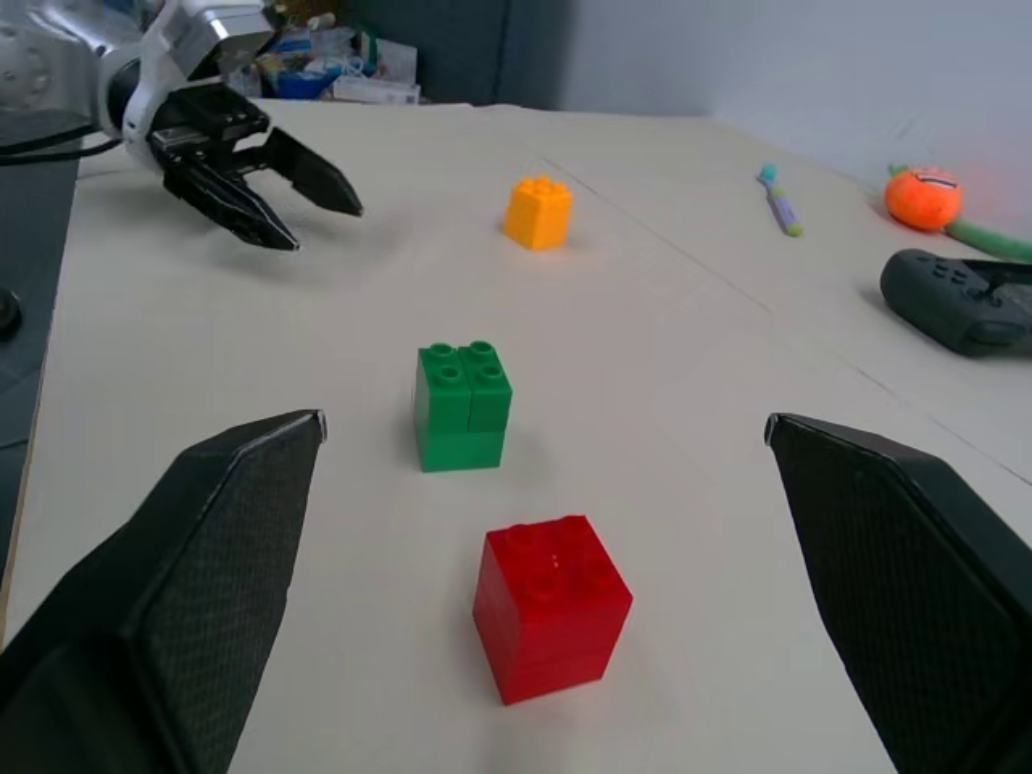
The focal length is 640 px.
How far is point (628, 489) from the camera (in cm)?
26.2
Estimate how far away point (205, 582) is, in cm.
6.3
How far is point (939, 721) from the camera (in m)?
0.063
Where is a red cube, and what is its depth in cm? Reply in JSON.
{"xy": [553, 597], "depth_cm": 16.5}
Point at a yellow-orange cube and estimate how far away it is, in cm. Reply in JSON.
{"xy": [542, 202], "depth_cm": 42.8}
